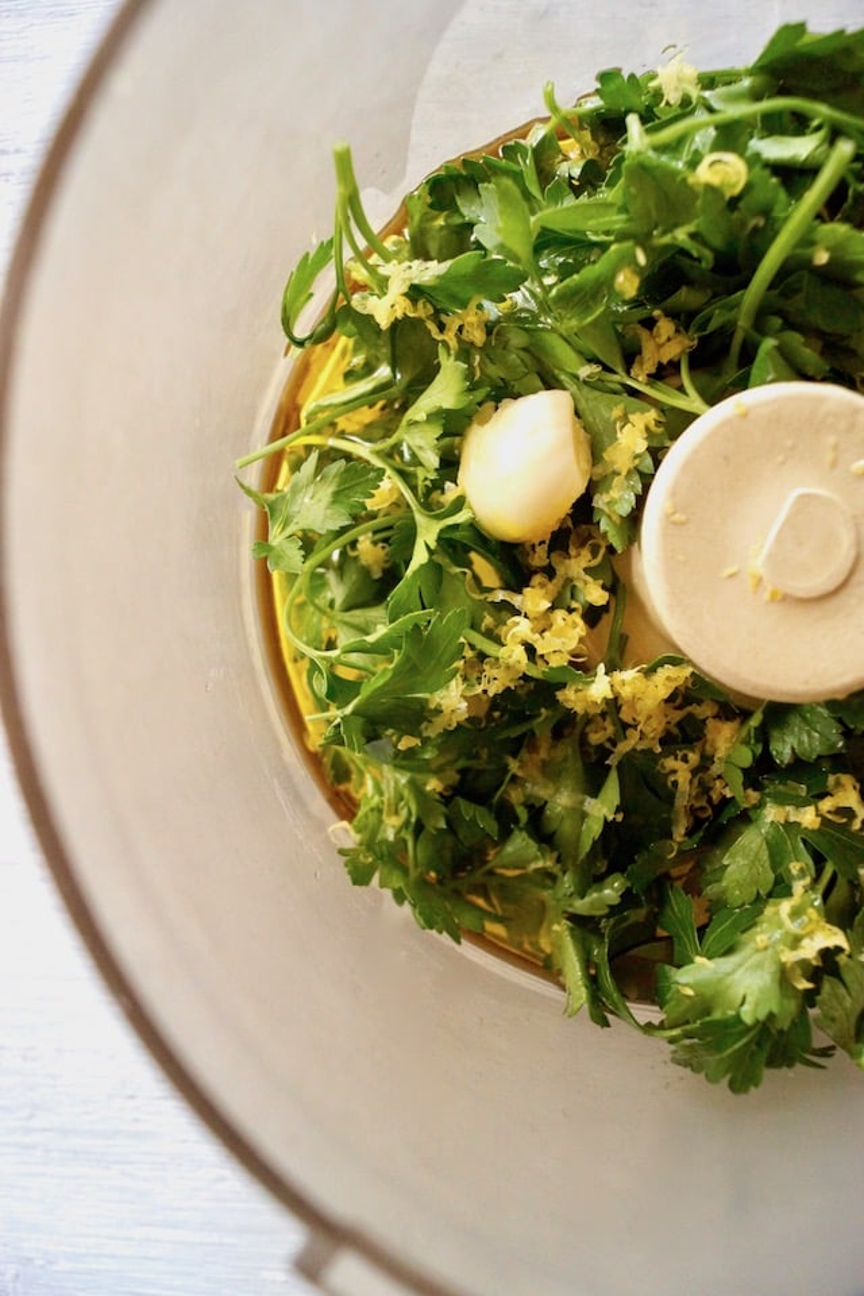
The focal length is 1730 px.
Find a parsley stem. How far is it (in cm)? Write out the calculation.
Position in the image: (790, 240)
Endpoints: (728, 370), (847, 141)
Size in pixels = sqrt((847 - 728)**2 + (370 - 141)**2) = 258 px
Actual size ~ 3.3 cm
Depth = focal length * actual size / size in pixels = 1730 * 3.3 / 258 = 22.1 cm
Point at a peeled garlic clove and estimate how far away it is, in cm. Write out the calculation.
Position in the image: (525, 465)
Endpoints: (497, 539), (554, 390)
Size in pixels = sqrt((554 - 497)**2 + (539 - 390)**2) = 160 px
Actual size ~ 2.2 cm
Depth = focal length * actual size / size in pixels = 1730 * 2.2 / 160 = 23.8 cm
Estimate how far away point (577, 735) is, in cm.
25.7
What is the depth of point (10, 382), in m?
0.244
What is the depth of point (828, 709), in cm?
24.6
